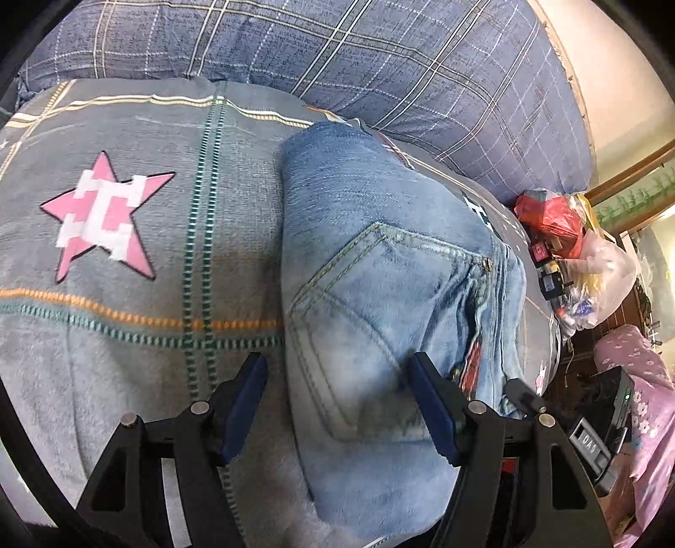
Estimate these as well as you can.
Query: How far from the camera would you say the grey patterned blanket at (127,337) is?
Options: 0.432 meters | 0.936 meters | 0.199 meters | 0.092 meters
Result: 0.092 meters
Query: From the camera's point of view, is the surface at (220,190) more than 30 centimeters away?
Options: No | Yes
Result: No
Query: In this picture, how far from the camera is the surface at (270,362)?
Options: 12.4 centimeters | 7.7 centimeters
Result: 12.4 centimeters
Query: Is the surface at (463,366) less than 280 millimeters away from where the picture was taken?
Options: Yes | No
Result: Yes
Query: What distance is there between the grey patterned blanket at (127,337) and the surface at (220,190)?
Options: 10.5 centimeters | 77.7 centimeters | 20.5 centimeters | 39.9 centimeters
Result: 10.5 centimeters
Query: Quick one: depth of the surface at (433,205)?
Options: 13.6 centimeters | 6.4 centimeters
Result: 13.6 centimeters
